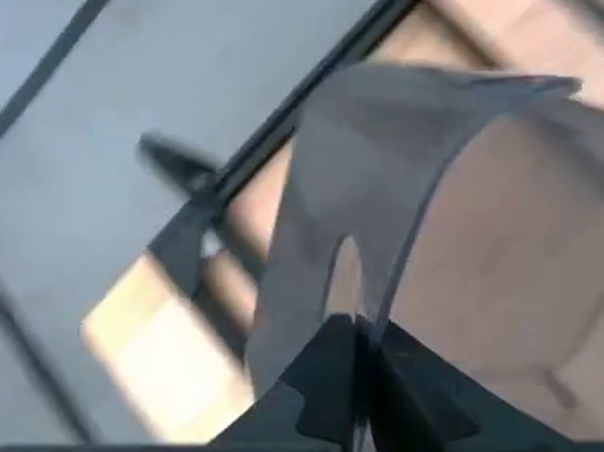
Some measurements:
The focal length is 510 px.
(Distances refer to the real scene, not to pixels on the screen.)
Measured point to point, pixel (117,158) and pixel (163,92) are 0.23 m apart.
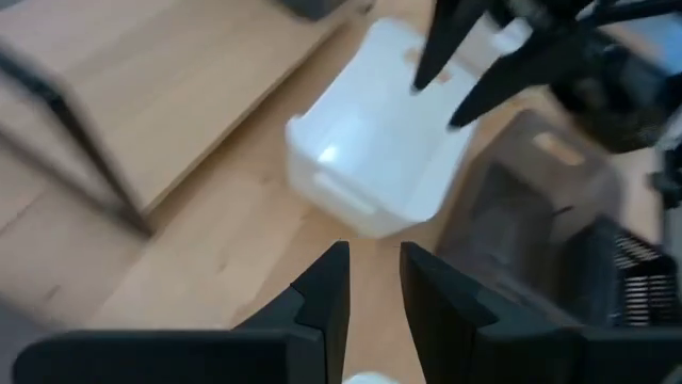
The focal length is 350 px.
Measured point to point, pixel (22,341) and pixel (249,282) are 0.16 m apart.
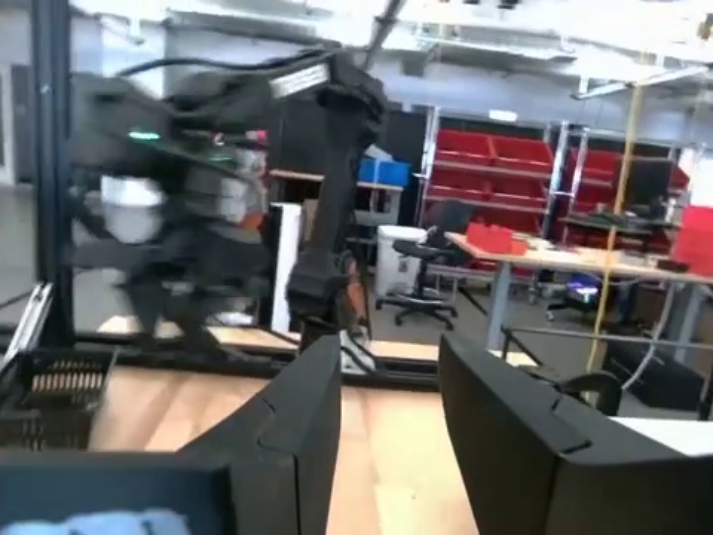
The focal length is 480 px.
Measured point to point, pixel (535,92) and pixel (511,88) are 0.22 m apart.
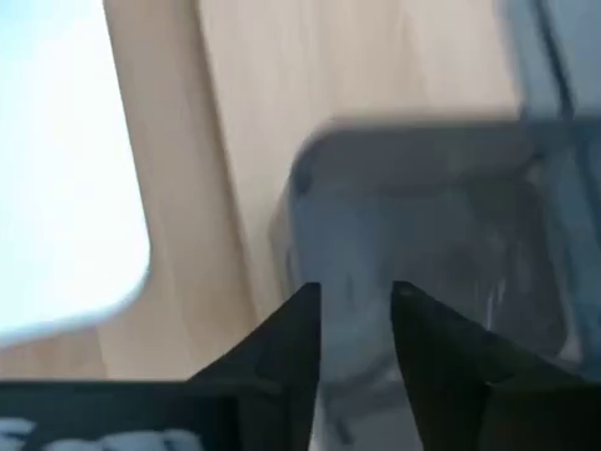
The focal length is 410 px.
Measured point to point, pixel (502,278) and pixel (550,307) are 0.04 m apart.
